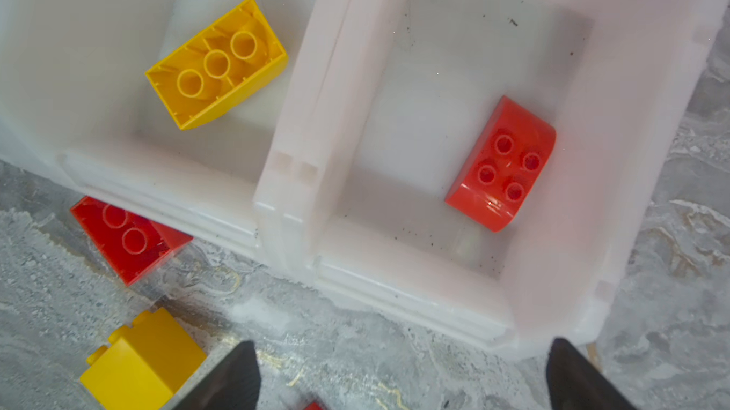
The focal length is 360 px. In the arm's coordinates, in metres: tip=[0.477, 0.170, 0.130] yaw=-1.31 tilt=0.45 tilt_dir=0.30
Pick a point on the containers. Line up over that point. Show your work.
Containers: at (306, 153)
Spot straight below the gripper: (398, 266)
Error right in the picture ≈ -0.031 m
Error up in the picture ≈ 0.051 m
Picture right, in the arm's axes = (cos(yaw), sin(yaw)) = (cos(-1.31), sin(-1.31)) = (0.258, -0.966)
Picture up, in the arm's axes = (-sin(yaw), cos(yaw)) = (0.966, 0.258)
Move = error right * picture right + error up * picture up = -0.031 * (0.258, -0.966) + 0.051 * (0.966, 0.258) = (0.041, 0.043) m
New position = tip + move = (0.477, 0.170) + (0.041, 0.043) = (0.518, 0.213) m
Distance to move = sqrt(0.041^2 + 0.043^2) = 0.059 m
Lined up already (within 0.02 m)? 0.059 >= 0.02, so no
